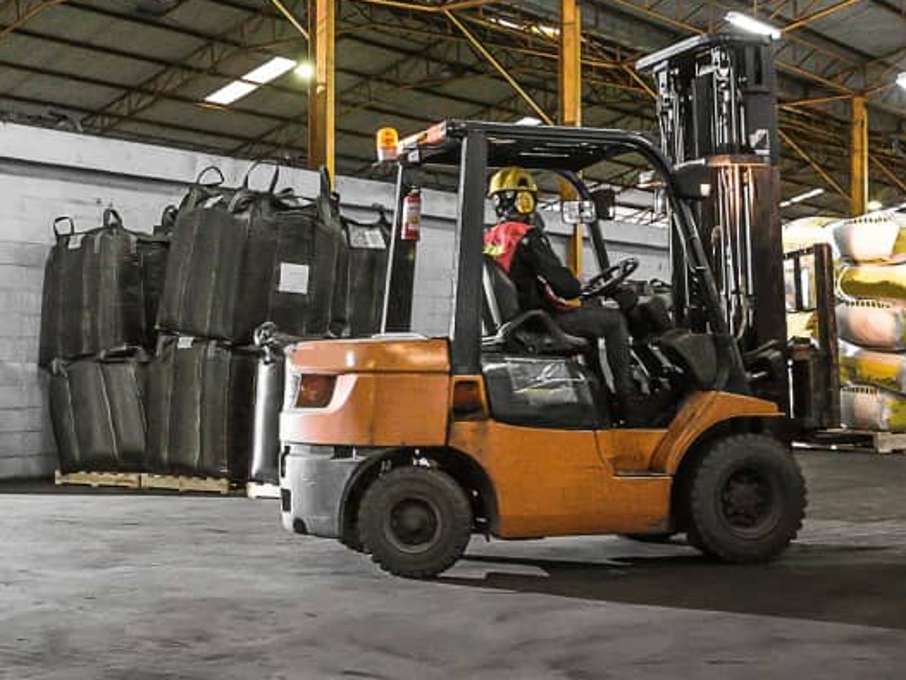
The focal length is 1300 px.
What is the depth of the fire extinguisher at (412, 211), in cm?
593.0
